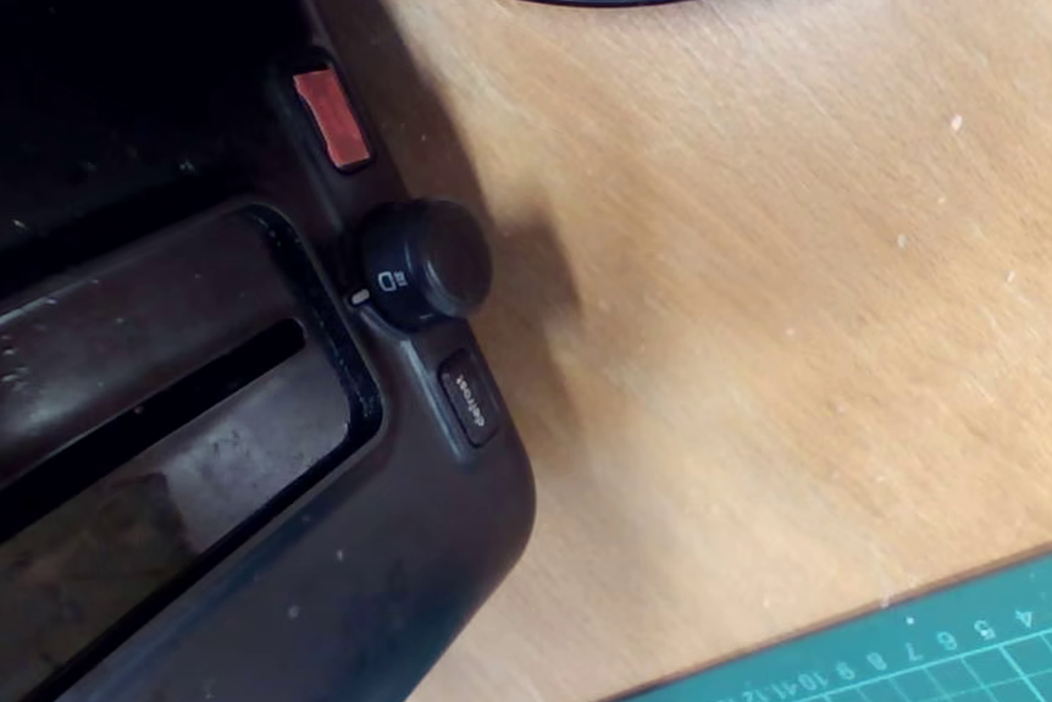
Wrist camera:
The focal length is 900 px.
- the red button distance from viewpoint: 0.26 metres
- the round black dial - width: 0.04 metres
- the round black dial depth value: 0.25 metres
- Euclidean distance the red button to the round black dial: 0.05 metres
